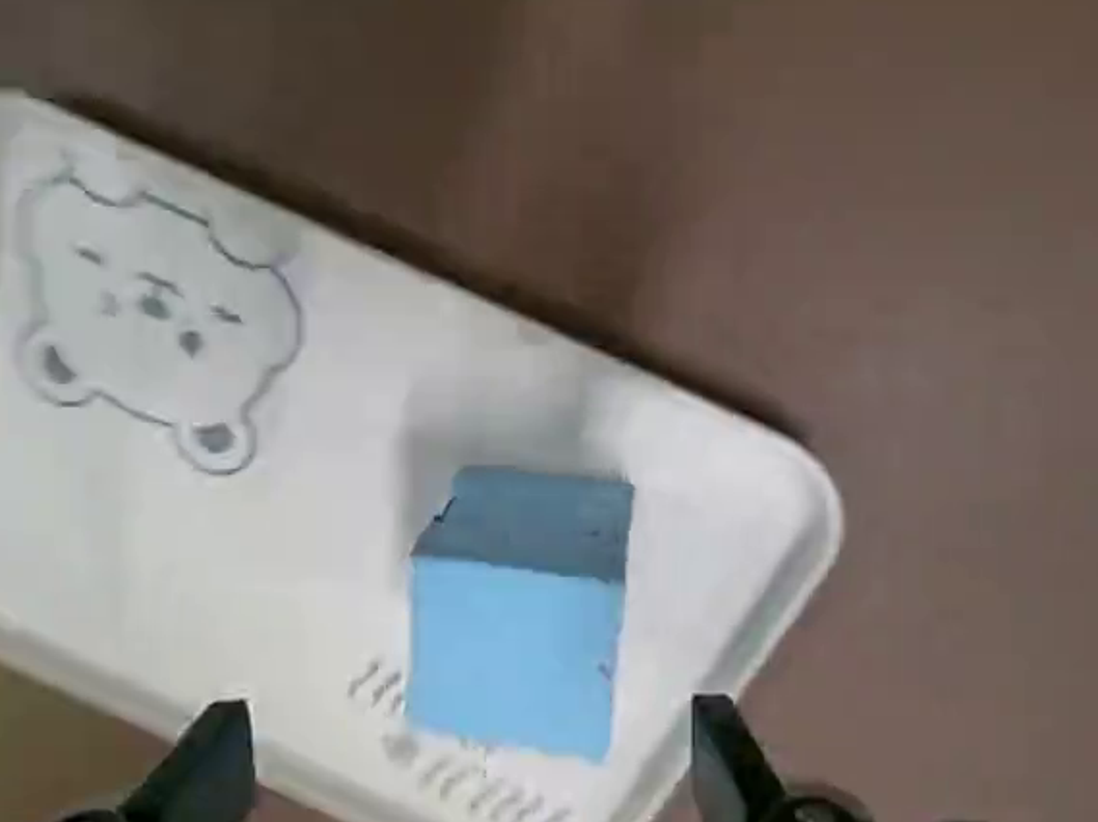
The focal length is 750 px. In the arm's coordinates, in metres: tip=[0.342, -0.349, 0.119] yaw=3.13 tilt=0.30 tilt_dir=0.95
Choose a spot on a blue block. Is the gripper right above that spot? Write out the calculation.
Blue block: at (512, 645)
Where the gripper would land: (523, 569)
Gap right in the image ≈ -0.003 m
Gap up in the image ≈ -0.022 m
Image right, in the arm's axes = (cos(yaw), sin(yaw)) = (cos(3.13), sin(3.13)) = (-1.000, 0.012)
Image up, in the arm's axes = (-sin(yaw), cos(yaw)) = (-0.012, -1.000)
Move = gap right * image right + gap up * image up = -0.003 * (-1.000, 0.012) + (-0.022) * (-0.012, -1.000) = (0.003, 0.022) m
Target = tip + move = (0.342, -0.349) + (0.003, 0.022) = (0.345, -0.327) m
Distance to move = sqrt(0.003^2 + 0.022^2) = 0.022 m
Lined up (within 0.02 m)? 0.022 >= 0.02, so no
